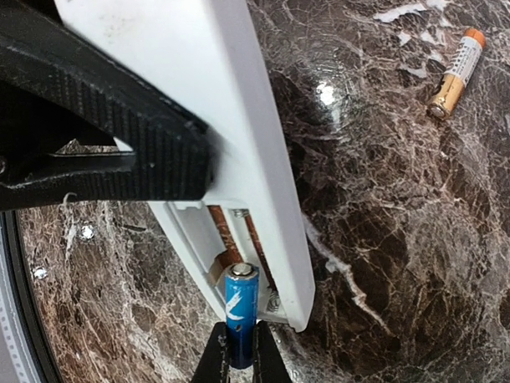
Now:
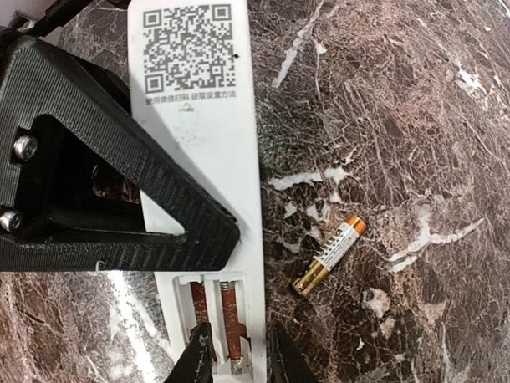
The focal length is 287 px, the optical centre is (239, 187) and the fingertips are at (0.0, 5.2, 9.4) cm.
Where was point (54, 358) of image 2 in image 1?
[158, 270]
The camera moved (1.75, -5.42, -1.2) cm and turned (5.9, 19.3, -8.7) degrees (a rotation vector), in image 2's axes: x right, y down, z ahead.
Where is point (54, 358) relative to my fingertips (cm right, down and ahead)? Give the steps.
Same point in image 1: (158, 270)
Lens distortion: too large to triangulate
Estimated depth ≈ 12.1 cm
Right of the camera ≈ -10.7 cm
Down from the camera ≈ 9.8 cm
Offset = (right, down, depth) - fingertips = (-10.7, 9.8, 12.1) - (0.0, 5.2, 9.4) = (-10.7, 4.6, 2.7) cm
If I closed now, would that point be between the fingertips? no
